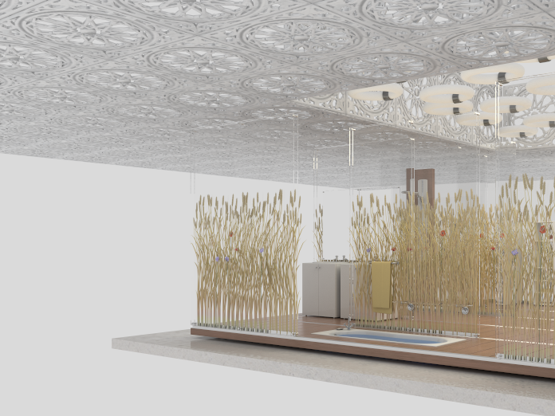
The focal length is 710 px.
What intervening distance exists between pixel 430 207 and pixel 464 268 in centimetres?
86

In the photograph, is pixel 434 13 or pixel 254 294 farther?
pixel 254 294

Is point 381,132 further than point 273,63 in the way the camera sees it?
Yes

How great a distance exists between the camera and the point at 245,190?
8778 millimetres

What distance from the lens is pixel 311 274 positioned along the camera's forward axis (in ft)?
34.5

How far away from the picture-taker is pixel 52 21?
18.4ft

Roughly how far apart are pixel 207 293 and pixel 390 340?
98.1 inches

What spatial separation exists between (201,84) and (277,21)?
235cm

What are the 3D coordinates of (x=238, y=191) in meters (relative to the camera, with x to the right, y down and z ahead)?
(-0.48, -0.20, 8.85)

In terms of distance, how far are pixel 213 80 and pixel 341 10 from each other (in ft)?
8.15

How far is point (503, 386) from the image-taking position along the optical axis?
6.00m

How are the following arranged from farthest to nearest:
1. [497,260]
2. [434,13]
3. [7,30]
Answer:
1. [497,260]
2. [7,30]
3. [434,13]

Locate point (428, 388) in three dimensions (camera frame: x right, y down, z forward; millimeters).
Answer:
(1350, 1614, 6196)

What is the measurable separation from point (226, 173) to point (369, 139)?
188 cm

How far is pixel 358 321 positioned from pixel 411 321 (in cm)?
79

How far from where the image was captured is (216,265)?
9069 millimetres

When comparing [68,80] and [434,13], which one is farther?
[68,80]

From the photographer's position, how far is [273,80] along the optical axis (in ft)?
24.6

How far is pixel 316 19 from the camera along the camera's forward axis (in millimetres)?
5471

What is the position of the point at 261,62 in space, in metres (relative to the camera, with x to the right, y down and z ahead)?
(-0.14, -1.37, 6.76)

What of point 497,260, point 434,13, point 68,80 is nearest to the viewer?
point 434,13

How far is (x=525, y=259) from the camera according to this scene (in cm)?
635

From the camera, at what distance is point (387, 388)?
255 inches
